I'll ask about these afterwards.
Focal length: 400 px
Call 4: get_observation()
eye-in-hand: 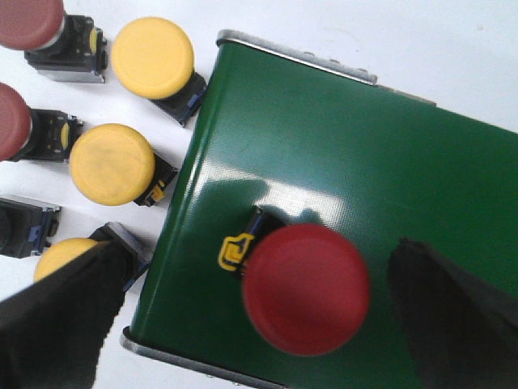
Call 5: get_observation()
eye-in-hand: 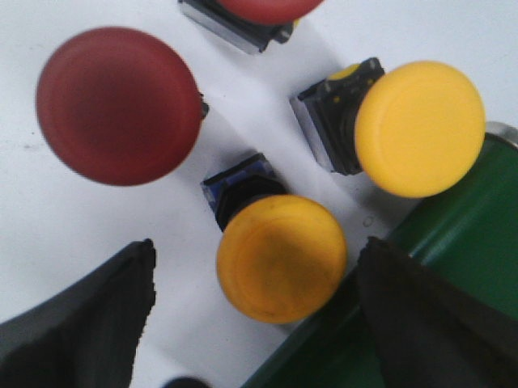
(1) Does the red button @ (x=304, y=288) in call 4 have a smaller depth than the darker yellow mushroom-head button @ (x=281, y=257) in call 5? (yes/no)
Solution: no
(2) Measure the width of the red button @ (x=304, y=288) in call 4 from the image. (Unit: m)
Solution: 0.046 m
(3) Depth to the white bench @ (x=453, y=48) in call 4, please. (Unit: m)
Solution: 0.274 m
